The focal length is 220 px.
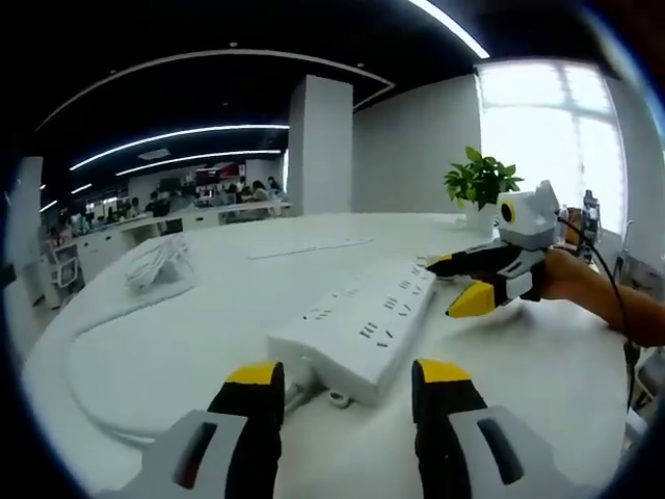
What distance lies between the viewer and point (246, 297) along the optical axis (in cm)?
25.7

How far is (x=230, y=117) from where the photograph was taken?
11.123ft

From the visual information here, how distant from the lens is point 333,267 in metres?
0.36

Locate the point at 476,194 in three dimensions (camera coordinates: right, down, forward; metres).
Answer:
(0.530, -0.259, 0.724)

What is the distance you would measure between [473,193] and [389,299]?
786mm

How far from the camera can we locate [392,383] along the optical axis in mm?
134

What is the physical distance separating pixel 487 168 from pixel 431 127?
2.15 meters

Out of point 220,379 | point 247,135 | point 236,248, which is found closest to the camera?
point 220,379

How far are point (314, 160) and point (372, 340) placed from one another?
2785mm

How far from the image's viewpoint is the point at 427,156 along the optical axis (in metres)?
2.48

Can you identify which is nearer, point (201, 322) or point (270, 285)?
point (201, 322)

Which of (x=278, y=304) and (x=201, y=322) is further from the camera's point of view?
(x=278, y=304)

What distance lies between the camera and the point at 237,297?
10.05 inches

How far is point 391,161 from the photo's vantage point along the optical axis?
3.05 meters

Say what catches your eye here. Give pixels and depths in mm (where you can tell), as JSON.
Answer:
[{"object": "thin white cord", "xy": [98, 422]}, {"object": "potted plant", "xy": [480, 181], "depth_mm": 711}, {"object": "long white power strip", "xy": [358, 321], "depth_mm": 154}]

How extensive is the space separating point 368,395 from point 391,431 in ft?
0.09

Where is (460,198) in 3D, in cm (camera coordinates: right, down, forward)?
(54.0, -28.4, 86.8)

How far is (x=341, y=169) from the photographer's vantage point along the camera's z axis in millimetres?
2789
